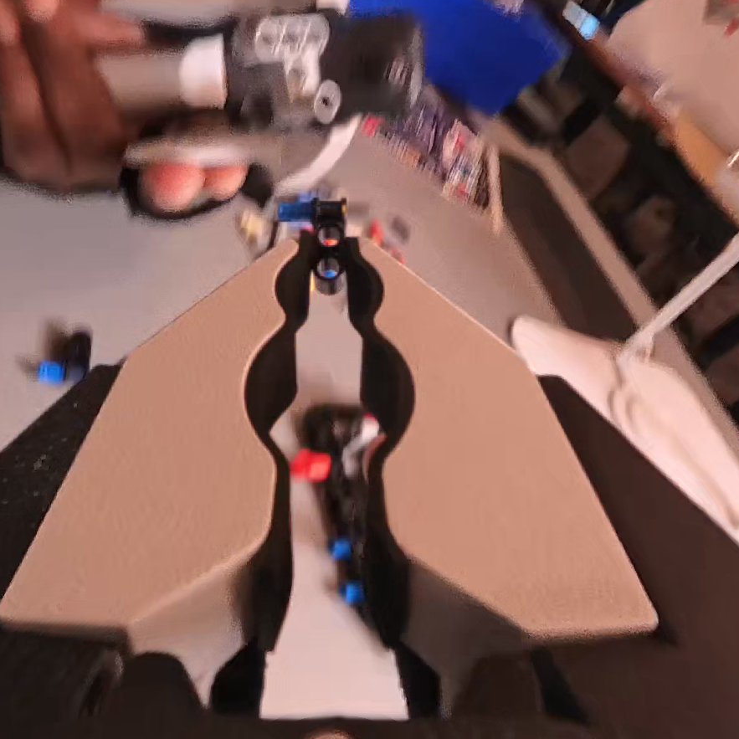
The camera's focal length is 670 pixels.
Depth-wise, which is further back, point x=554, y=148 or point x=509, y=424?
point x=554, y=148
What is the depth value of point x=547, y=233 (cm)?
roughly 61.9 cm
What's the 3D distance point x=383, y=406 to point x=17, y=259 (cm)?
roughly 19.8 cm
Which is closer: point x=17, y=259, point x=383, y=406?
point x=383, y=406
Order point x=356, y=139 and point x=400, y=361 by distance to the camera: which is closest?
point x=400, y=361
